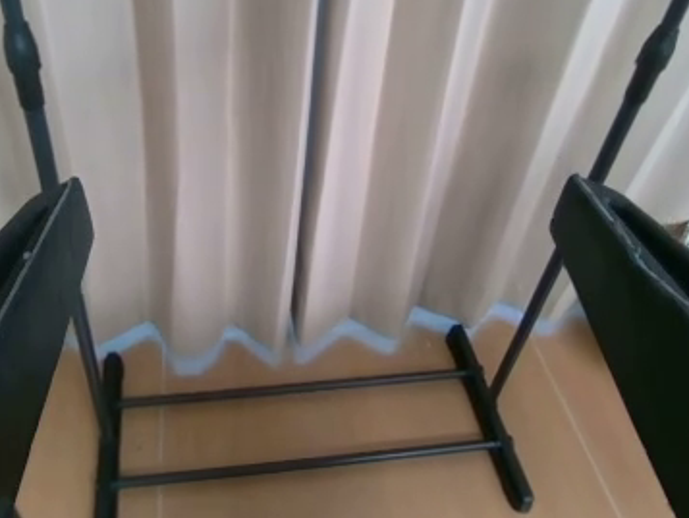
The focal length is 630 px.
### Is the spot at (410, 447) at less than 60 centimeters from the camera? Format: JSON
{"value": false}

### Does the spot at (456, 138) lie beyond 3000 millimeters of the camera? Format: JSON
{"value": false}

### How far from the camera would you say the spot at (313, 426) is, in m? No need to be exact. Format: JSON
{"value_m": 1.30}

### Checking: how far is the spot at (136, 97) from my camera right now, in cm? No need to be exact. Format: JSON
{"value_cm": 93}

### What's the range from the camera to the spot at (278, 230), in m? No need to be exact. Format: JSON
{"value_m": 1.13}

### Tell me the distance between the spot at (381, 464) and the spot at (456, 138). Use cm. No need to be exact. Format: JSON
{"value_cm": 64}

